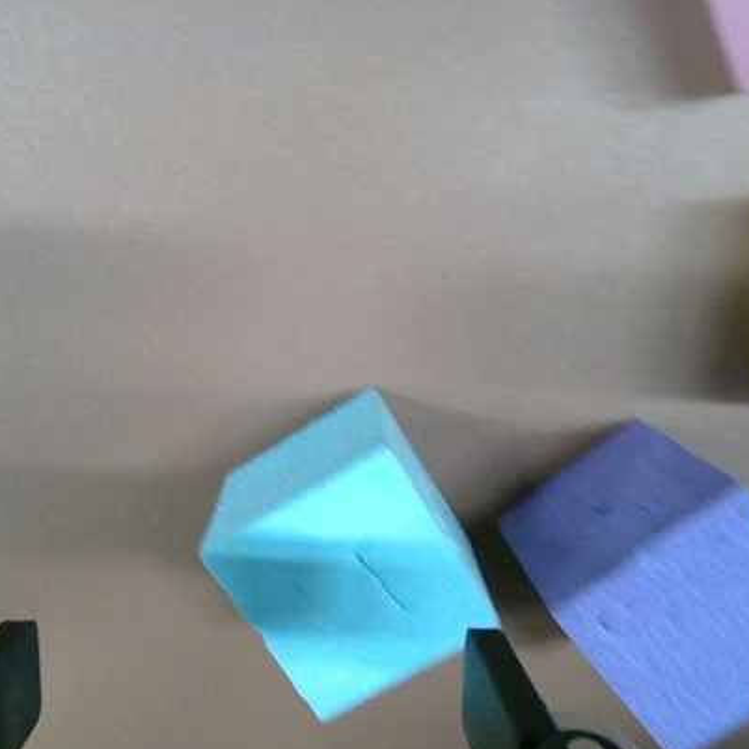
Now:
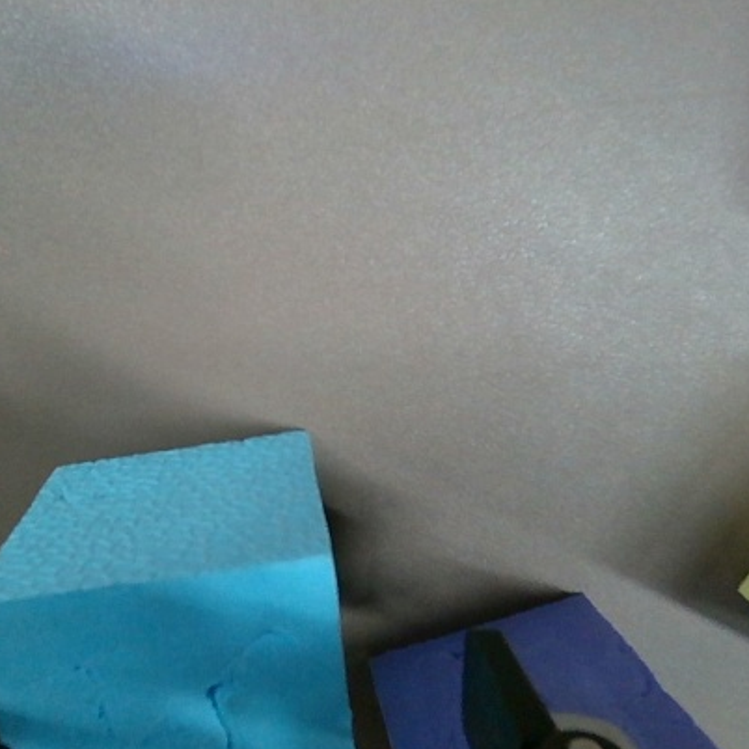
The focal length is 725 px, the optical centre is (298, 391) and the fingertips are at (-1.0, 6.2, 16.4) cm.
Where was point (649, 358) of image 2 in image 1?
[600, 239]
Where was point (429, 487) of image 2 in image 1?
[484, 391]
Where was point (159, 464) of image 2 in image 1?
[286, 445]
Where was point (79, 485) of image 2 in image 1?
[242, 477]
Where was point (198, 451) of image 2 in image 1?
[308, 428]
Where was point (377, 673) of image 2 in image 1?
[502, 527]
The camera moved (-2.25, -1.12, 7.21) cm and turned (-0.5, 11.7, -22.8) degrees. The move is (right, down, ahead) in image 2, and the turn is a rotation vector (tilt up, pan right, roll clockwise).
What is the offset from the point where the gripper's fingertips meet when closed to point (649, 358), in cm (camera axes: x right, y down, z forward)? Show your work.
Same point in image 1: (600, 239)
Lens distortion: small
Corrected for the turn = (600, 239) rotated by (0.5, -11.7, 22.8) degrees = (475, 336)
Shift in x = 475 − 649 = -174 px
Pixels from centre = 475 − 298 = 177 px
Depth = (focal length × move right − pixels from centre × move ahead) / shift = (725 × (-2.25) − 177 × 7.21) / (-174) = (-1631.25 − 1276.17) / (-174) = -2907.42 / (-174) = 16.7 cm
Right of the camera = (x − centre x) × depth / focal length = (649 − 298) × 16.7 / 725 = 8.1 cm
Down from the camera = (y − centre y) × depth / focal length = (358 − 391) × 16.7 / 725 = -0.8 cm
Offset = (right, down, depth) − fingertips = (8.1, -0.8, 16.7) − (-1.0, 6.2, 16.4) = (9.1, -7.0, 0.3) cm
Would closing now pinch that exact spot? no
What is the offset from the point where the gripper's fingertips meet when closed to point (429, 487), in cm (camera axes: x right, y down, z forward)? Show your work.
Same point in image 1: (484, 391)
Lens distortion: small
Corrected for the turn = (484, 391) rotated by (0.5, -11.7, 22.8) degrees = (323, 426)
Shift in x = 323 − 429 = -106 px
Pixels from centre = 323 − 298 = 25 px
Depth = (focal length × move right − pixels from centre × move ahead) / shift = (725 × (-2.25) − 25 × 7.21) / (-106) = (-1631.25 − 180.25) / (-106) = -1811.5 / (-106) = 17.1 cm
Right of the camera = (x − centre x) × depth / focal length = (429 − 298) × 17.1 / 725 = 3.1 cm
Down from the camera = (y − centre y) × depth / focal length = (487 − 391) × 17.1 / 725 = 2.3 cm
Offset = (right, down, depth) − fingertips = (3.1, 2.3, 17.1) − (-1.0, 6.2, 16.4) = (4.1, -3.9, 0.7) cm
Would closing now pinch that exact spot? no
